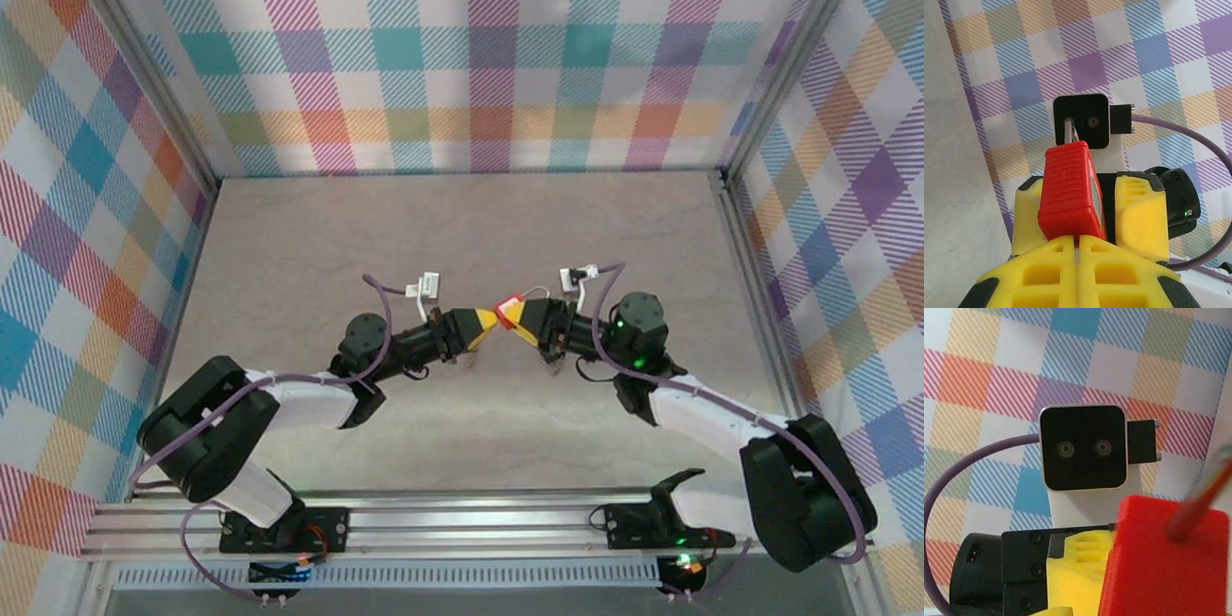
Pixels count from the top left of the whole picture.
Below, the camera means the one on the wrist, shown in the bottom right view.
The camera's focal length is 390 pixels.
Prompt: Check whether the distance from the camera to the point at (1211, 596) exceeds 1.4 inches. Return a boolean.
Response: true

Prompt: distance from camera to the point at (1018, 342)?
Response: The depth of the point at (1018, 342) is 29.3 inches.

Prompt: What is the distance between the camera and the point at (1117, 311)?
Response: The camera is separated from the point at (1117, 311) by 29.1 inches.

Prompt: what is distance of the point at (1095, 446) to the camera
Response: The distance between the lens and the point at (1095, 446) is 7.5 inches.

Prompt: Is the point at (980, 560) nearer to the camera than the point at (1178, 542), or the other way round?
Response: Depth-wise, of the point at (1178, 542) and the point at (980, 560), the nearer is the point at (1178, 542).

Prompt: Distance of the point at (1211, 596) relative to the point at (1178, 542)?
Response: The distance separating the point at (1178, 542) and the point at (1211, 596) is roughly 0.4 inches.

Prompt: Guess how far the point at (1149, 478) is from the lens.
Response: Relative to the camera, the point at (1149, 478) sits at a depth of 29.7 inches.

